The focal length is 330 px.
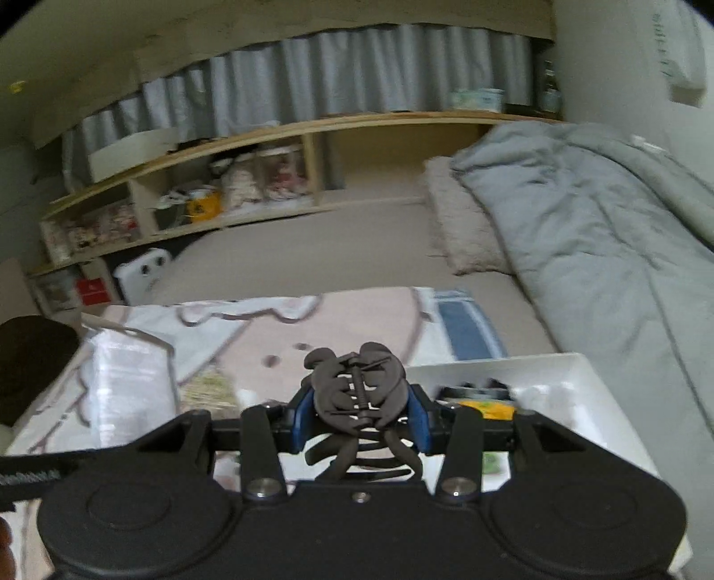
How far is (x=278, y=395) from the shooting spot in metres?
0.418

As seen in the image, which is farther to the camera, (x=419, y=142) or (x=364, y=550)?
(x=419, y=142)

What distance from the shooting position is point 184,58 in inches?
36.25

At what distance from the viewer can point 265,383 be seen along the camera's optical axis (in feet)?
1.440

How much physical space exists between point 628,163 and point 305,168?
94.7 cm

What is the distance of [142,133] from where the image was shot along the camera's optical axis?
2.762 ft

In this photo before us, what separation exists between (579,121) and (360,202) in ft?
2.977

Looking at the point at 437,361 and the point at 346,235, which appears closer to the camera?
the point at 437,361

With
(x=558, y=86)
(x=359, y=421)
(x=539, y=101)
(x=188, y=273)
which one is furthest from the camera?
(x=539, y=101)

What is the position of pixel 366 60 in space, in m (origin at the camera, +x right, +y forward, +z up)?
(0.005, 1.015, 0.955)

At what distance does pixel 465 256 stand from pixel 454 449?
0.661 meters

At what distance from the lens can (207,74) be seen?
1.019m

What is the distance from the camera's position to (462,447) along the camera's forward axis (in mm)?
70

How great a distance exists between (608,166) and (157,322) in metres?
1.005

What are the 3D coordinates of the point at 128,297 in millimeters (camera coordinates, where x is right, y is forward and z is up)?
(-818, 941, 43)

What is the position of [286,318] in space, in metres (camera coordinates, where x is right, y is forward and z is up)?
(-0.135, 0.559, -0.015)

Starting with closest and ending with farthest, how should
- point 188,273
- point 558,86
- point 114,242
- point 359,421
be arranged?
1. point 359,421
2. point 188,273
3. point 558,86
4. point 114,242

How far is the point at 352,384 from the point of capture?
5.19 inches

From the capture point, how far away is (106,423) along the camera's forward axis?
0.459ft

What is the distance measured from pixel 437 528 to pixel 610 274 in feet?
1.720

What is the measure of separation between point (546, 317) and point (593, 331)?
0.374 feet

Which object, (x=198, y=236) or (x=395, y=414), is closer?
(x=395, y=414)

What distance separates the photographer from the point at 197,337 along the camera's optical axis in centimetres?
53.1
